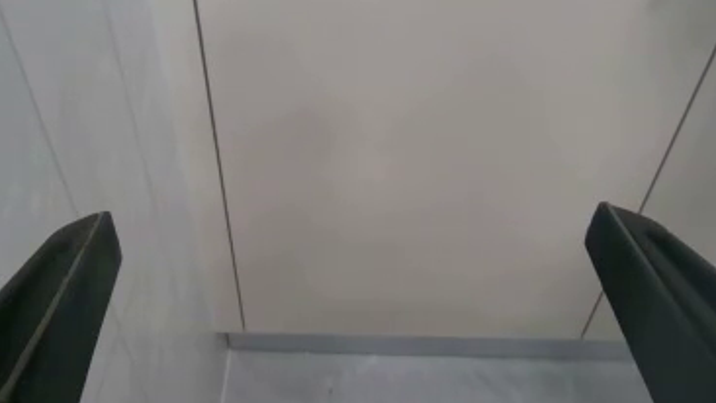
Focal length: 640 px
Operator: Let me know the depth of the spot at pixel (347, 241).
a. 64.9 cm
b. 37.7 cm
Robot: a
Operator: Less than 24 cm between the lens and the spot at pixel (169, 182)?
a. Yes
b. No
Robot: b
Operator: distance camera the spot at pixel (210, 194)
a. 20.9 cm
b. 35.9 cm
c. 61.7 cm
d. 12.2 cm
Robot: c
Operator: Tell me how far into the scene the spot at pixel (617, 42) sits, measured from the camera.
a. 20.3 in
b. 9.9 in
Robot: a
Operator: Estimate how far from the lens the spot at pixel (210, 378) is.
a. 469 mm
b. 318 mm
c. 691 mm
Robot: c
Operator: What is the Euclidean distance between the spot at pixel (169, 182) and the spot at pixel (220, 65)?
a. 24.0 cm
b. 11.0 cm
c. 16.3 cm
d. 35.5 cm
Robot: b
